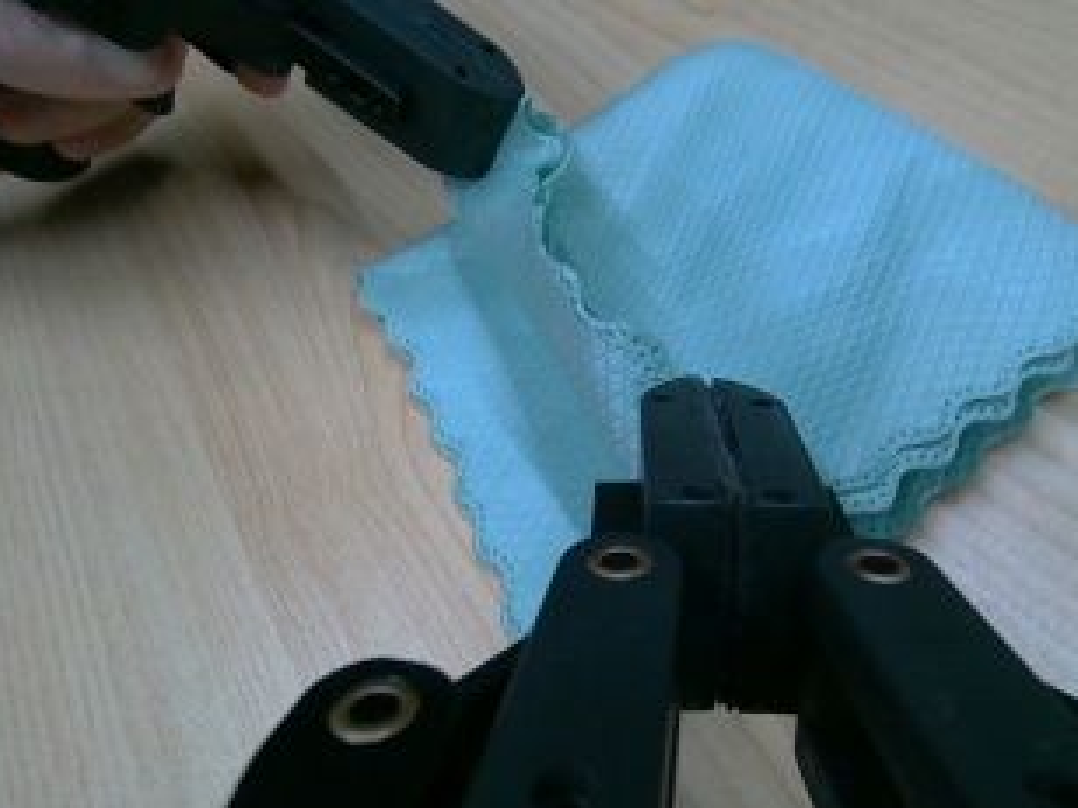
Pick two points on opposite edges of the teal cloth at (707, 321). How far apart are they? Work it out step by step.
Physical span ≈ 12.1 cm
Endpoints: (443, 444), (1008, 183)
Span in pixels = √((1008 − 443)² + (444 − 183)²) = 622 px
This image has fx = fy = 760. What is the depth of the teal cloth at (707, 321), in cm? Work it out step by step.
Depth = focal length × physical span / span in pixels = 760 × 12.1 / 622 = 14.8 cm
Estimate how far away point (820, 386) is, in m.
0.123
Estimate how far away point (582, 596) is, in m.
0.067
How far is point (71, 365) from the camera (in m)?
0.187
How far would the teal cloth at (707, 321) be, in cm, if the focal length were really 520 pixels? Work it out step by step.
Depth = focal length × physical span / span in pixels = 520 × 12.1 / 622 = 10.1 cm
